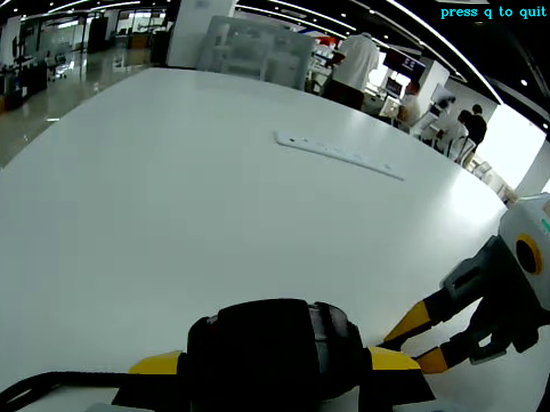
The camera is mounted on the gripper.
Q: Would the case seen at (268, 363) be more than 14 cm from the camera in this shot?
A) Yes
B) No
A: B)
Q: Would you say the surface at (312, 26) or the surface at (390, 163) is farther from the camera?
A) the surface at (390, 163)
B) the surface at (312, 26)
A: B)
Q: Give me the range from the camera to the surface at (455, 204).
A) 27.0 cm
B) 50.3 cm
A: B)
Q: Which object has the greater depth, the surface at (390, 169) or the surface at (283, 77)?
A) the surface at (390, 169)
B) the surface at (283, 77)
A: B)
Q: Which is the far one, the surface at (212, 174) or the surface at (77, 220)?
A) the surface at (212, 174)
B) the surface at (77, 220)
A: A)
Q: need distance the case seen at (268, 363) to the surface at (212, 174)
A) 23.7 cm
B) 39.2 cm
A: A)
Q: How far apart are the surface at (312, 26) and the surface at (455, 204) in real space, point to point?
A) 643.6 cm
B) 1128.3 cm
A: A)
